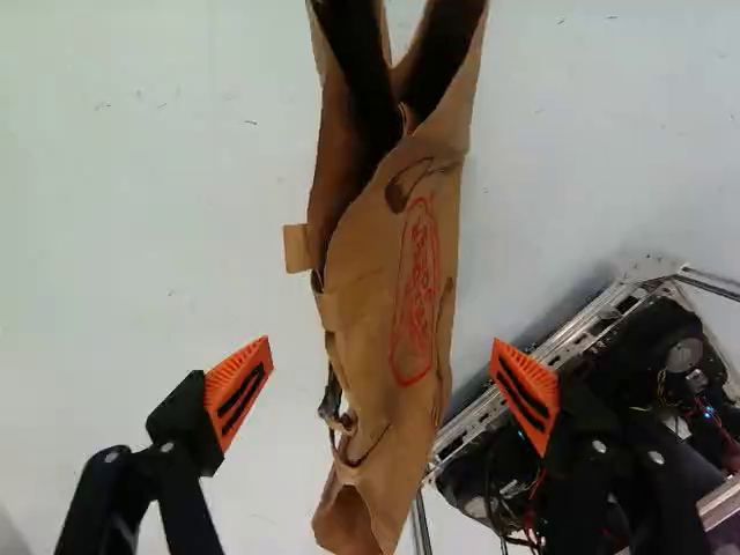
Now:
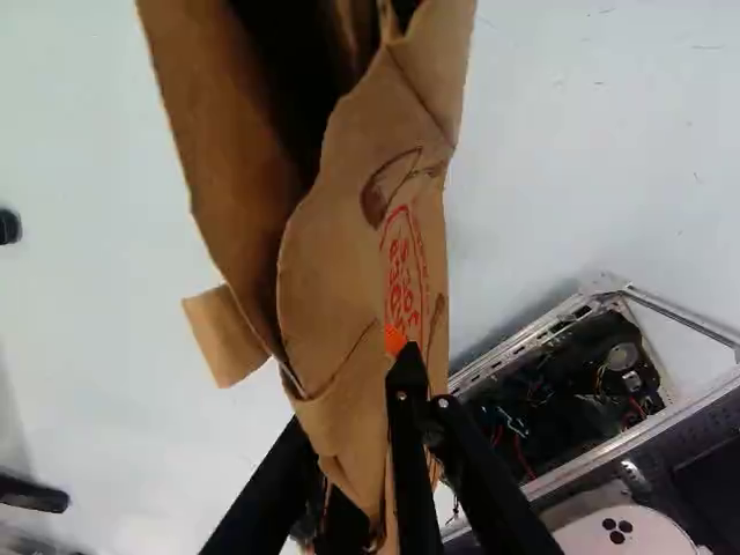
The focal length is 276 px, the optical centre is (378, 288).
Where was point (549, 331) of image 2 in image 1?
[589, 333]
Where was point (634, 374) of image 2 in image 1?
[698, 372]
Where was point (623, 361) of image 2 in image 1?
[687, 360]
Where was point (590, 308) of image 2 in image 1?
[636, 298]
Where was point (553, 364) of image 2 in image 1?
[599, 374]
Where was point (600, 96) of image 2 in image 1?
[615, 34]
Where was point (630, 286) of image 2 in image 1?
[686, 267]
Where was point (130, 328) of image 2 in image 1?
[93, 398]
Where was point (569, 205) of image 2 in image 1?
[591, 175]
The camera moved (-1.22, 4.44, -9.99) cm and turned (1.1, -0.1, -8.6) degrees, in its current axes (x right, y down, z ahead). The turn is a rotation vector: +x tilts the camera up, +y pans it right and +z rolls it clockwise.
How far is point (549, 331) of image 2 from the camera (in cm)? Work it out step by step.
Same point in image 1: (589, 333)
Lens distortion: small
Corrected for the turn = (589, 333) rotated by (-1.1, 0.1, 8.6) degrees = (581, 370)
Shift in y = 370 − 331 = 39 px
Pixels from centre = 370 − 288 = 82 px
Depth = (focal length × move down − pixels from centre × move ahead) ÷ shift = (276 × 4.44 − 82 × (-9.99)) ÷ 39 = (1225.44 − (-819.18)) ÷ 39 = 2044.62 ÷ 39 = 52.4 cm
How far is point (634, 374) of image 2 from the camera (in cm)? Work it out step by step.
Same point in image 1: (698, 372)
Lens distortion: too large to triangulate
Depth ≈ 46.8 cm
